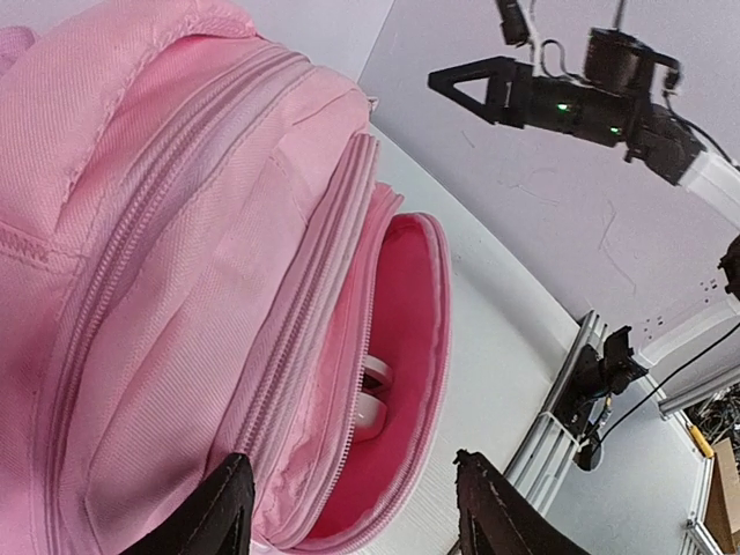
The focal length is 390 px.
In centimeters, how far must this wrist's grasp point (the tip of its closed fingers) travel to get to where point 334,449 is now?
4.1

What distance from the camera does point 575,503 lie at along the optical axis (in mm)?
493

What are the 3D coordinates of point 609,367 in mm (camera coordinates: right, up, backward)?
(408, -158, -543)

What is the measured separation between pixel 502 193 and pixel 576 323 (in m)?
0.317

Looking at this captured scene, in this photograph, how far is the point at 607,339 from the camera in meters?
0.571

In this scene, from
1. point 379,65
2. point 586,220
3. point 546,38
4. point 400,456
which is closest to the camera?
point 400,456

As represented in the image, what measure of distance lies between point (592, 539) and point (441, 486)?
1.035 feet

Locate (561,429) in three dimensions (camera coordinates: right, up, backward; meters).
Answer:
(0.336, -0.266, -0.564)

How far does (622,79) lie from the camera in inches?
11.01

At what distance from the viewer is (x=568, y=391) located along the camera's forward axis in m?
0.608

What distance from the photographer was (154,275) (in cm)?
8.5

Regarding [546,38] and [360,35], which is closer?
[546,38]

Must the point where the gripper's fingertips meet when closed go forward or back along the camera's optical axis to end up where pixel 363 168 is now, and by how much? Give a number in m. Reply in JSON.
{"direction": "forward", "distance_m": 0.060}

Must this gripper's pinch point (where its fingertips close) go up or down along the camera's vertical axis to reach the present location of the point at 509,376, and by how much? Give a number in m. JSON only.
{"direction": "down", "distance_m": 0.122}

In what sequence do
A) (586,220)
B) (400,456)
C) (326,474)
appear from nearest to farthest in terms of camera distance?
(326,474) < (400,456) < (586,220)

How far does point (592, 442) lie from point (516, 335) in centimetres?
24.7

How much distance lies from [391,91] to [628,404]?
85.6cm

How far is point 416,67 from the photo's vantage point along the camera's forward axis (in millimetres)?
758

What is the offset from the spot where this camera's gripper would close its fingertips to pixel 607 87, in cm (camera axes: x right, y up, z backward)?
(23.4, 22.5, -20.1)

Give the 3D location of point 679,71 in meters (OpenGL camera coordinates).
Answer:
(0.297, 0.186, -0.250)

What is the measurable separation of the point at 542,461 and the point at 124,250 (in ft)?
2.070

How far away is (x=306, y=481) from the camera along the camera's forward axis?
12.5 centimetres

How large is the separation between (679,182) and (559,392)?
16.87 inches

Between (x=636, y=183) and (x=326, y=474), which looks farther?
(x=636, y=183)

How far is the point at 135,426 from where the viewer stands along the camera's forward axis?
0.078 m

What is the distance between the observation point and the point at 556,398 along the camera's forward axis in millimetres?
598
